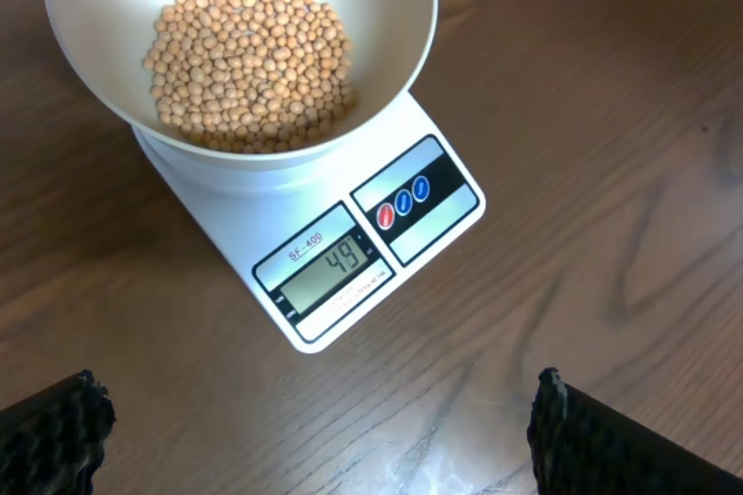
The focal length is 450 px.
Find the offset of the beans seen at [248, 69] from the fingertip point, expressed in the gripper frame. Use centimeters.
Left 4.1 cm, up 5.3 cm, forward 19.1 cm.
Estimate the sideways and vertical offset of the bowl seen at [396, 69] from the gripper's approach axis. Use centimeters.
Right 3.5 cm, up 5.5 cm.
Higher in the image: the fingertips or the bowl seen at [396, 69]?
The bowl seen at [396, 69].
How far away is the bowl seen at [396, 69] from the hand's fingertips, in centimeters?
17.2 cm.
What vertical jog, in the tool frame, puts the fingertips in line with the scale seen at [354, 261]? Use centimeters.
Down 5.1 cm.
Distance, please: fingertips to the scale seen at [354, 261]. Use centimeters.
17.0 cm.
